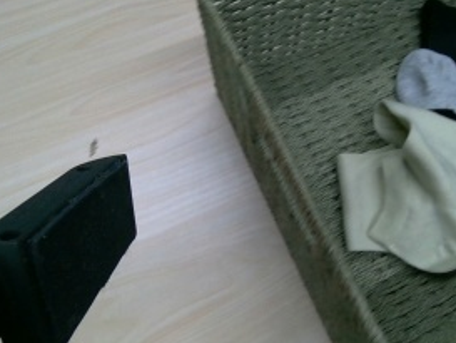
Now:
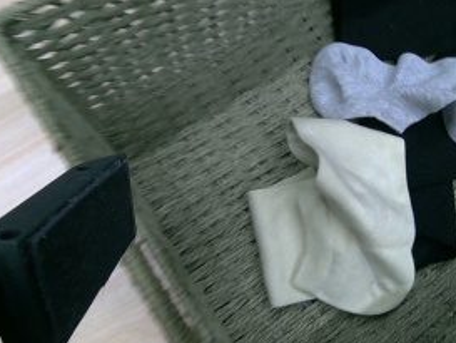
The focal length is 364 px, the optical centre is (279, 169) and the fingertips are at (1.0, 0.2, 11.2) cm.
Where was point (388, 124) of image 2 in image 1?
out of view
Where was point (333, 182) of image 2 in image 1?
[422, 148]
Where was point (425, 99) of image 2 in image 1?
out of view
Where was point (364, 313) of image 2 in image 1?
[429, 270]
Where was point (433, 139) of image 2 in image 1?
out of view
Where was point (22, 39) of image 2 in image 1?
out of view
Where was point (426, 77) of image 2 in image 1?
out of view
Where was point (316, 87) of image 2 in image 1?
[402, 82]
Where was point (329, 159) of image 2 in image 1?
[418, 131]
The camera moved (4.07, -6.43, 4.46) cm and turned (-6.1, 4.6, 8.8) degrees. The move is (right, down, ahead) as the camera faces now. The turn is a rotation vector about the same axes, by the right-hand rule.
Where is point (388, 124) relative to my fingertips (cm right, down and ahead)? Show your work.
In image 1: out of view, so can't triangulate
Estimated depth ~ 26.0 cm
Right of the camera = (x - centre x) * depth / focal length = (388 - 279) * 26.0 / 364 = 7.8 cm
Down from the camera = (y - centre y) * depth / focal length = (124 - 169) * 26.0 / 364 = -3.2 cm
From the fingertips = (right, down, depth) - fingertips = (7.8, -3.2, 26.0) - (1.0, 0.2, 11.2) = (6.8, -3.4, 14.8) cm
Between the fingers? no
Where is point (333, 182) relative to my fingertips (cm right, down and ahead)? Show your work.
In image 1: (422, 148)
Lens distortion: small
Without the rotation = (422, 148) rotated by (6.1, -4.6, -8.8) degrees = (383, 91)
Disparity in y = 91 - 182 = -91 px
Pixels from centre = 91 - 169 = -78 px
Depth = (focal length * move down - pixels from centre * move ahead) / disparity = (364 * (-6.43) - (-78) * 4.46) / (-91) = (-2340.52 - (-347.88)) / (-91) = -1992.64 / (-91) = 21.9 cm
Right of the camera = (x - centre x) * depth / focal length = (333 - 279) * 21.9 / 364 = 3.2 cm
Down from the camera = (y - centre y) * depth / focal length = (182 - 169) * 21.9 / 364 = 0.8 cm
From the fingertips = (right, down, depth) - fingertips = (3.2, 0.8, 21.9) - (1.0, 0.2, 11.2) = (2.2, 0.6, 10.7) cm
Between the fingers? no
